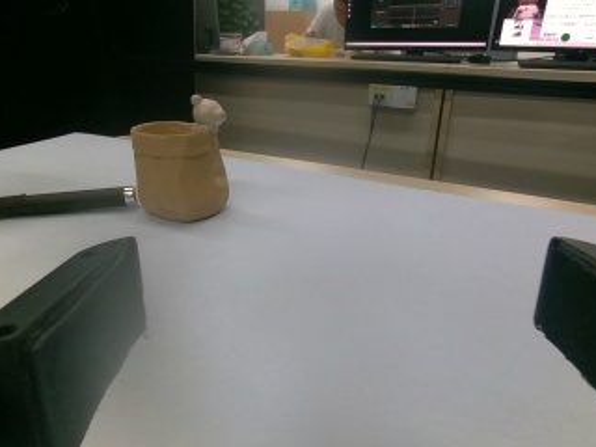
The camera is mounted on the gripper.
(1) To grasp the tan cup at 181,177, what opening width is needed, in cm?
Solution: Approx. 7.8 cm
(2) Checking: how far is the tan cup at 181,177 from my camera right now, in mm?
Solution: Approx. 346 mm
